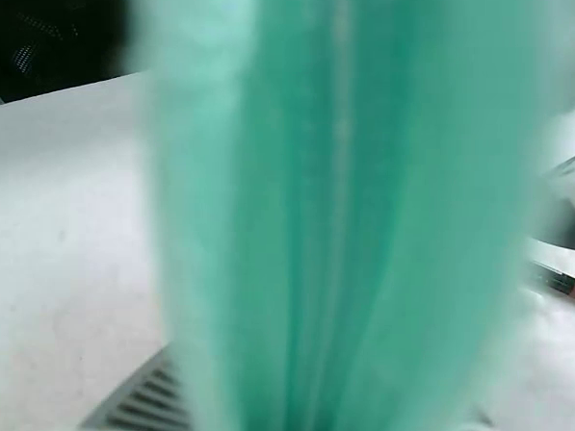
Q: I'd like to know how much farther point [73, 210] is than point [140, 298] from where the camera is.
A: Something like 2.1 inches.
Q: What depth would a depth sensor at the camera report for point [132, 246]?
A: 11.2 inches or so.
Q: distance camera point [45, 237]
A: About 11.7 inches from the camera.
Q: From where the camera is, is point [39, 185] the more distant one compared to point [39, 105]? Return a boolean.
A: False
Q: So how far away from us is point [83, 408] in this picture?
A: 8.6 inches, roughly.
